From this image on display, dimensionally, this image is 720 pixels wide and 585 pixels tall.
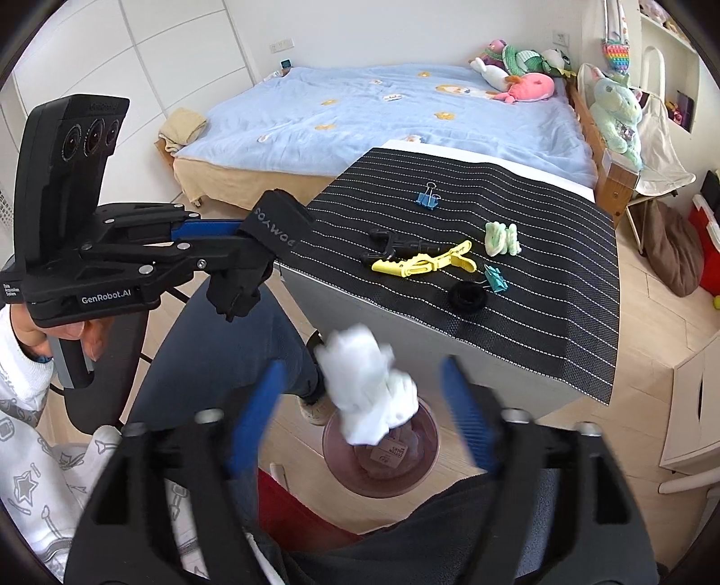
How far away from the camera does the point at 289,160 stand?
721mm

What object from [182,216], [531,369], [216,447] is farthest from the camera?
[531,369]

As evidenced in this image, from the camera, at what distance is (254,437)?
0.265 ft

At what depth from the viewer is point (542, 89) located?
70.4 centimetres

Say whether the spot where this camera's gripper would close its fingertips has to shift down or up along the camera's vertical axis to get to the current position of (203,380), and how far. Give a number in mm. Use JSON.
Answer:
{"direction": "down", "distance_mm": 52}

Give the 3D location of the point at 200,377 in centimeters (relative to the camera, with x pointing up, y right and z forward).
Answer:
(-8.5, -15.9, 23.5)

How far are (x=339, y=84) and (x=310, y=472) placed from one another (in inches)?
66.48

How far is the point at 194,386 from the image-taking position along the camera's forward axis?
0.228 m

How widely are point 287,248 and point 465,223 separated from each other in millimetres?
238

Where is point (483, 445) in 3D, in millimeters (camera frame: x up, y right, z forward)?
(-48, 38, 71)

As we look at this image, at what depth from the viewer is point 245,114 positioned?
43.48 inches

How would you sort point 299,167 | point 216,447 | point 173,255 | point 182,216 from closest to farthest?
point 216,447 < point 173,255 < point 182,216 < point 299,167

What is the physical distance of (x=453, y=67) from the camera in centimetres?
103.0

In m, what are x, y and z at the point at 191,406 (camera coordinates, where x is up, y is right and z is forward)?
(-0.111, -0.163, 0.217)

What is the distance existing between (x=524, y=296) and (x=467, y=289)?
0.208 feet

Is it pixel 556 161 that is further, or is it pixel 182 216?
pixel 556 161

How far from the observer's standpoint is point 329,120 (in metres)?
0.785

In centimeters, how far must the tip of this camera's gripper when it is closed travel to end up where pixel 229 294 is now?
8.3

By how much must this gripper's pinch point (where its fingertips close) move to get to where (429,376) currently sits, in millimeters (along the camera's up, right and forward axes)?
(-78, 93, 226)

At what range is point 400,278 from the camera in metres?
0.279

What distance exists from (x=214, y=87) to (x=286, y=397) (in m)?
2.304

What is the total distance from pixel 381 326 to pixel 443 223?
142 mm

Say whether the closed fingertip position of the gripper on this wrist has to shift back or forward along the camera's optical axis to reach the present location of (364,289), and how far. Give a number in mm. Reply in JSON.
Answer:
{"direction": "forward", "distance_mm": 151}

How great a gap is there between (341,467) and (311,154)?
2.469ft

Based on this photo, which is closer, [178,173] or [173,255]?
[173,255]

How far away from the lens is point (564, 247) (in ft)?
0.842

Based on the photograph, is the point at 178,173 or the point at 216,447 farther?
the point at 178,173
